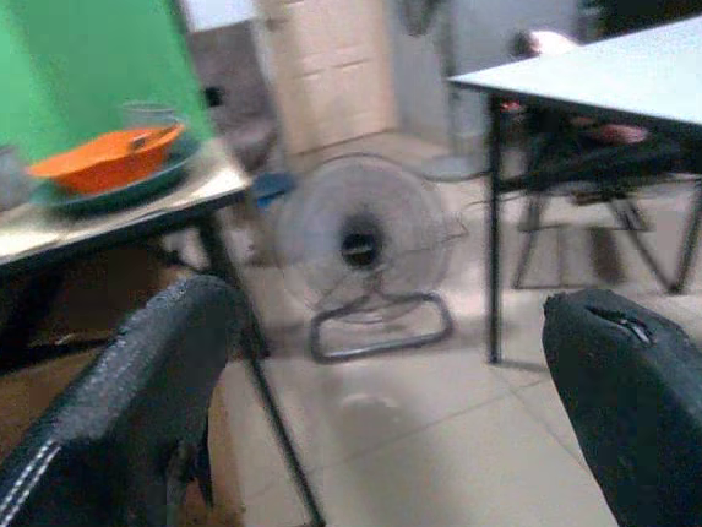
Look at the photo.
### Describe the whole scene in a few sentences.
A round fan on a tubular metal stand sits on a shiny tiled floor between two tables. The table on the left holds an orange container on a green dish or tray, and the one on the right has a pale top with dark legs. Black padded gripper fingers reach in from both lower sides, and a pale door and a green surface are visible behind.

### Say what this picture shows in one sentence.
A blurry indoor view shows a round fan standing on the floor between two tables, with dark gripper fingers in the foreground.

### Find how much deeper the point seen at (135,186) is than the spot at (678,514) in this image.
About 542 millimetres

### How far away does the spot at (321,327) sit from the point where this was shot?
About 1454 millimetres

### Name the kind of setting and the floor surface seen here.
It is an indoor room with a shiny, light-coloured tiled floor.

